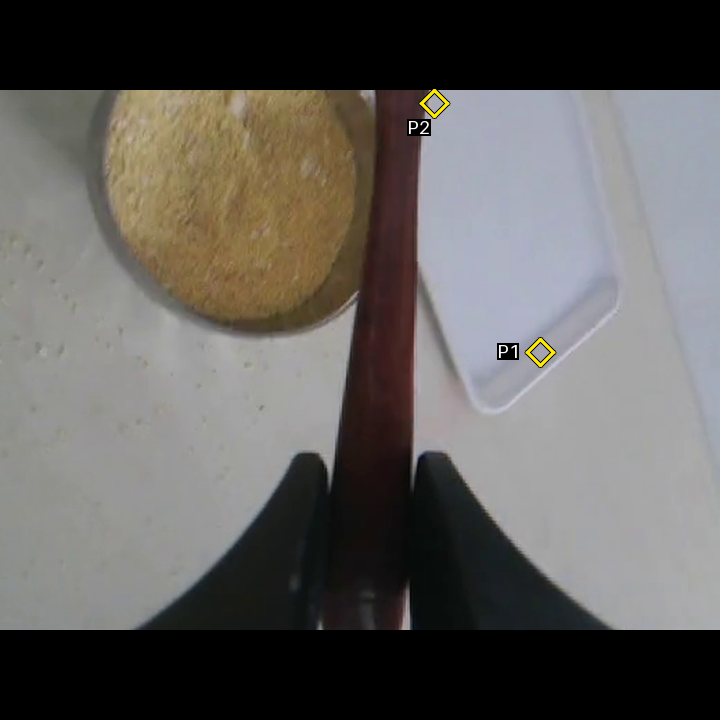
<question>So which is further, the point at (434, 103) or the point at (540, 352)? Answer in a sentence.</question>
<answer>Measured from the camera, the farther of the point at (434, 103) and the point at (540, 352) is the point at (540, 352).</answer>
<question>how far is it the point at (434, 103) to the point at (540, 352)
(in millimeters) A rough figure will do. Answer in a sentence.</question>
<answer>As the crow flies, the point at (434, 103) to the point at (540, 352) is 197 millimetres.</answer>
